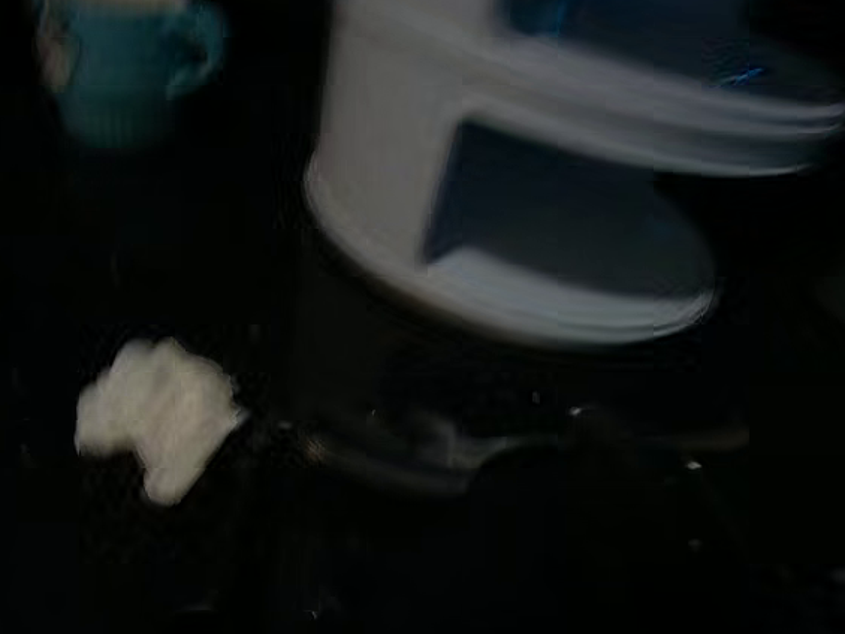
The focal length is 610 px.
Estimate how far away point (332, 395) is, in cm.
24.0
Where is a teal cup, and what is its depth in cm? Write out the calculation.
Pixel: (121, 65)
Edge pixels: (41, 69), (219, 69)
Apparent span = 219 − 41 = 178 px
Physical span ≈ 9.1 cm
Distance = focal length × physical span / apparent span = 610 × 9.1 / 178 = 31.2 cm
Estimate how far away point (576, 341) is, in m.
0.281
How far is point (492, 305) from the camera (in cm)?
27.4
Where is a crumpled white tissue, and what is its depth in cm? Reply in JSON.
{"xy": [159, 414], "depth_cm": 20.4}
